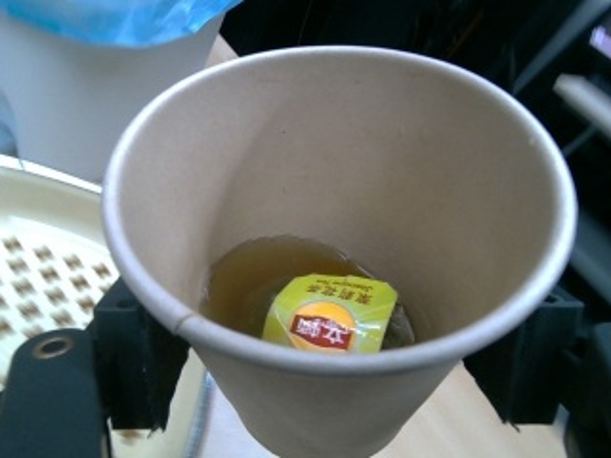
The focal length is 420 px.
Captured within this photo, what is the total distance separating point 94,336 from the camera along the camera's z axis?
0.067 metres

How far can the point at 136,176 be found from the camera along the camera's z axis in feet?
0.234

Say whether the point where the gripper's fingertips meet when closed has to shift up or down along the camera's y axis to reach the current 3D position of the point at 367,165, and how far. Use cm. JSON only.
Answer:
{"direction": "up", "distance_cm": 2.5}

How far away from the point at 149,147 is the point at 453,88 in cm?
6.0

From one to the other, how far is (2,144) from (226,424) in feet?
0.817

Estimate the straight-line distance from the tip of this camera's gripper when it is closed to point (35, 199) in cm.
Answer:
12.9

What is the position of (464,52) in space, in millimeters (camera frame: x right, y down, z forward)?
(649, -722, 1727)

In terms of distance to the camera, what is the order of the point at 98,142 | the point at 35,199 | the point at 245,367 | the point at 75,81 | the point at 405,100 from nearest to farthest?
the point at 245,367
the point at 405,100
the point at 35,199
the point at 75,81
the point at 98,142

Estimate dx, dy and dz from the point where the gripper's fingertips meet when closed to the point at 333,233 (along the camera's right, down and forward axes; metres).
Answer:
(0.006, -0.007, 0.022)

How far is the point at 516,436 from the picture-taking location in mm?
381

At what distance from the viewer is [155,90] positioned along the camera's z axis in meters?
0.305

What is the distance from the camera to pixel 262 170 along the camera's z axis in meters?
0.108

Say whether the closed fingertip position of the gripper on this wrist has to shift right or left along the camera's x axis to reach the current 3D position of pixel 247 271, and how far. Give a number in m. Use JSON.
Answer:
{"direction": "left", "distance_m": 0.019}

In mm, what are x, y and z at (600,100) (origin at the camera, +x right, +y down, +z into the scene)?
(887, -389, 1297)

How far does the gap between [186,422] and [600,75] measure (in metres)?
1.803

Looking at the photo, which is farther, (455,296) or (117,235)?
(455,296)

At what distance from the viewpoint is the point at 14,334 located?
0.143 m

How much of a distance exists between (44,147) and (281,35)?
1507 millimetres

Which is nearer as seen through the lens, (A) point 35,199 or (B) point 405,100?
(B) point 405,100

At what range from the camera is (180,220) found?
3.49 inches

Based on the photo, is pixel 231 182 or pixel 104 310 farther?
pixel 231 182

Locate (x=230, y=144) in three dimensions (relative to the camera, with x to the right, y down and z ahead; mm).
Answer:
(-17, -19, 94)

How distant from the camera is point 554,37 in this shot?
158.0 centimetres

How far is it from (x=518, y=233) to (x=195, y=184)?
6.5 centimetres

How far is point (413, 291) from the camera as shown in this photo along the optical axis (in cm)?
12.2

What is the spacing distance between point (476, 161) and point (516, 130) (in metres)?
0.011

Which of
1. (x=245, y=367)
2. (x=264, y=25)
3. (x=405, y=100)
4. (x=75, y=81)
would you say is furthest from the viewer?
(x=264, y=25)
